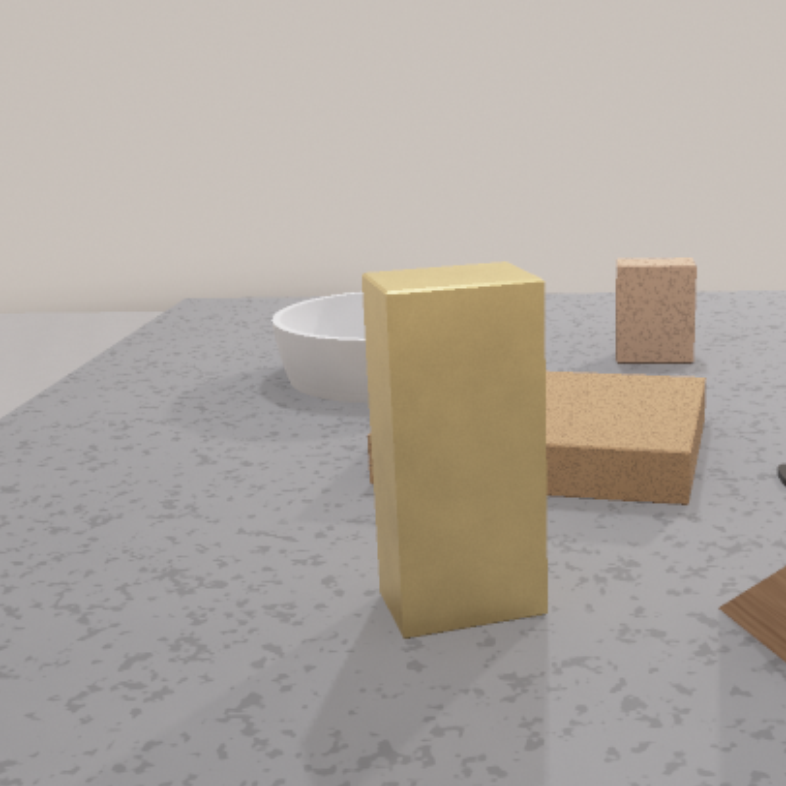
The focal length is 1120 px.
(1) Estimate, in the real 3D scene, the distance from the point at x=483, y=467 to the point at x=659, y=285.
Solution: 32.1 cm
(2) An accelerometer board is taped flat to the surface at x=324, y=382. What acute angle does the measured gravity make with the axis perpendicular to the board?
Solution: 75°
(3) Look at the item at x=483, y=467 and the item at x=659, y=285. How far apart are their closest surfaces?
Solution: 27.8 cm
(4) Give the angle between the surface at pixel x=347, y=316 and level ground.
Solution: 81°
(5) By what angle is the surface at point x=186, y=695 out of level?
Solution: 0°
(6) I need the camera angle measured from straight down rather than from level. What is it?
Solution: 74°
